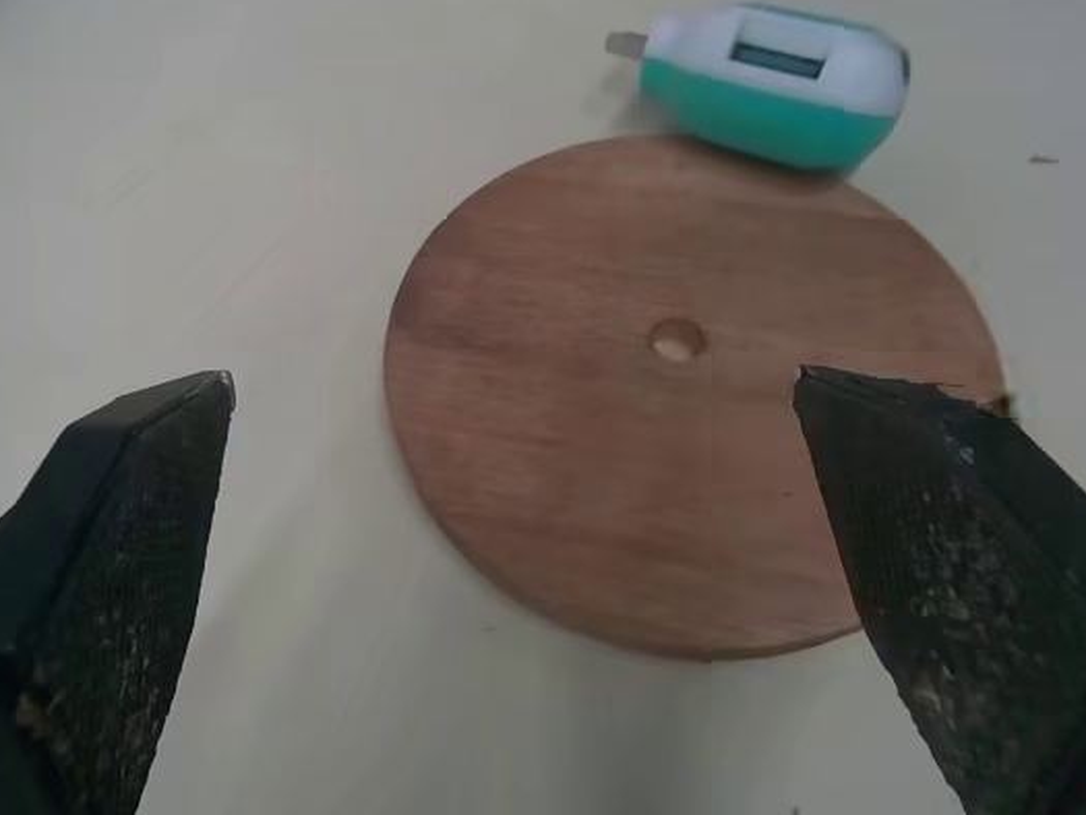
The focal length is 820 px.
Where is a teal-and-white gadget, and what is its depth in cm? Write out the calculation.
Location: (785, 85)
Opposite edges: (739, 149), (770, 7)
Size in pixels = √((770 − 739)² + (149 − 7)²) = 145 px
True size ≈ 3.7 cm
Depth = focal length × true size ÷ size in pixels = 820 × 3.7 ÷ 145 = 20.9 cm
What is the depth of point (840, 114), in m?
0.202
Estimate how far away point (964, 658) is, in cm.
7.0
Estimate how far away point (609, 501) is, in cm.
17.2
